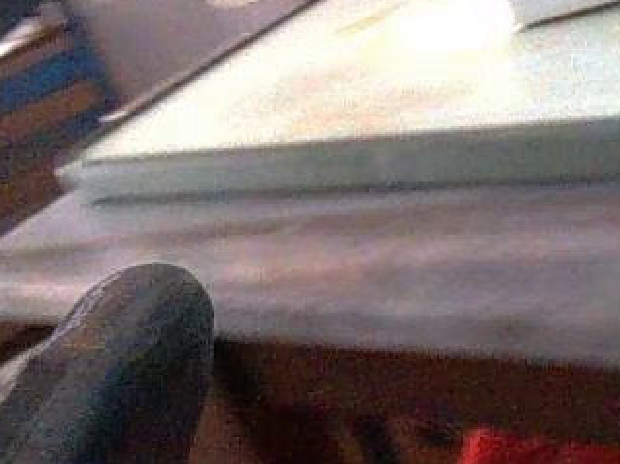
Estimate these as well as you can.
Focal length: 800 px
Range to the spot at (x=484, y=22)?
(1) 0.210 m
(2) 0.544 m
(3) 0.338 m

(3) 0.338 m

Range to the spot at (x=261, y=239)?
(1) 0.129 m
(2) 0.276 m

(2) 0.276 m

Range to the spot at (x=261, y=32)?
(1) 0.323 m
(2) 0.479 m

(2) 0.479 m

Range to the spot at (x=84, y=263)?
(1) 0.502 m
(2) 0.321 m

(2) 0.321 m

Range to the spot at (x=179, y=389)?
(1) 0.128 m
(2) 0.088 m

(2) 0.088 m

